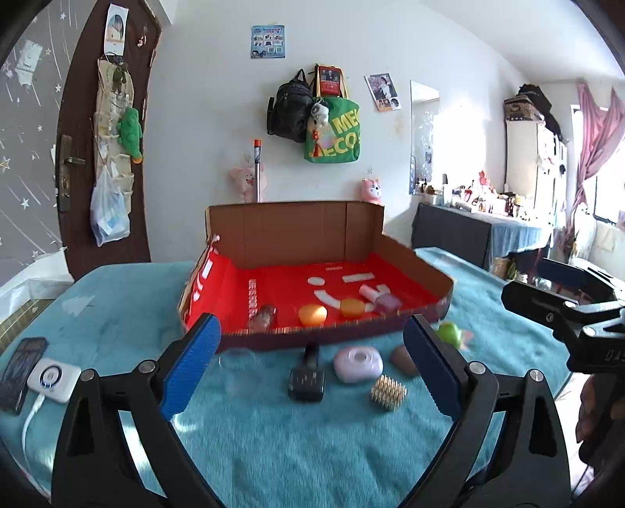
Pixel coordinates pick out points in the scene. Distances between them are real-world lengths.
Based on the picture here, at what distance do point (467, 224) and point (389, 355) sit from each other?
4.057 feet

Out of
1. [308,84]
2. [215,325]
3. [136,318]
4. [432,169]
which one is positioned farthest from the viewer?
[432,169]

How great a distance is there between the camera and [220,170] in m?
1.256

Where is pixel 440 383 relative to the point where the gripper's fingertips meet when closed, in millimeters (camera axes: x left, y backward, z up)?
(-46, 64, -12)

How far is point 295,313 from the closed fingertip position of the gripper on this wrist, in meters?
0.219

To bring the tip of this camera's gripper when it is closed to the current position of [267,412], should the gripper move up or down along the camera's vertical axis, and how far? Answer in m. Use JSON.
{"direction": "down", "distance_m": 0.115}

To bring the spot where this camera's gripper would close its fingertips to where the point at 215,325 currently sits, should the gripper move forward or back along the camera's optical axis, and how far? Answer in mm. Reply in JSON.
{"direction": "back", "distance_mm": 26}

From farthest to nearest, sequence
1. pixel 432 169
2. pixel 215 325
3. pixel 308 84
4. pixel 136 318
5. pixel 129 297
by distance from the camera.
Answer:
pixel 432 169 → pixel 308 84 → pixel 129 297 → pixel 136 318 → pixel 215 325

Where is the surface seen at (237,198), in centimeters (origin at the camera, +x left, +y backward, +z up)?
(41.9, -132.9, 29.6)

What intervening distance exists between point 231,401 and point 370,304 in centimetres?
25.4

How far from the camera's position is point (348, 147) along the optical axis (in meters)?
1.236

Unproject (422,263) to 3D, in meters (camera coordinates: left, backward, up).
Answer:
(-0.184, -0.365, -0.022)

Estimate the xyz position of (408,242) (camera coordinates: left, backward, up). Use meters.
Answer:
(-0.734, -1.700, 0.053)

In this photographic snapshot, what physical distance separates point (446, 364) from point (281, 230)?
0.436 metres

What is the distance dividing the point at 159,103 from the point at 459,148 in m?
2.191

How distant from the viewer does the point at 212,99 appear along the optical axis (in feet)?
3.643

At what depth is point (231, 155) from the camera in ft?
4.086

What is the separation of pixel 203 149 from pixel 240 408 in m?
1.353

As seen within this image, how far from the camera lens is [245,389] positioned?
0.677 feet

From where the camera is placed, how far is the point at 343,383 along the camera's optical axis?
22.1 centimetres

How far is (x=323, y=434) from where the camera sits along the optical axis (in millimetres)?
162

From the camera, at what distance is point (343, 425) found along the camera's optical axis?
0.559ft

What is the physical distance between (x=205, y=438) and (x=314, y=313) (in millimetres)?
206

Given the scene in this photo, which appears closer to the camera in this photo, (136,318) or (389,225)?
(136,318)

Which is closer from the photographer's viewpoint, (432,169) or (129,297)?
(129,297)

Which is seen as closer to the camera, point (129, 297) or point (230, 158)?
point (129, 297)

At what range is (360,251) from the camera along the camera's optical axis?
0.533 m
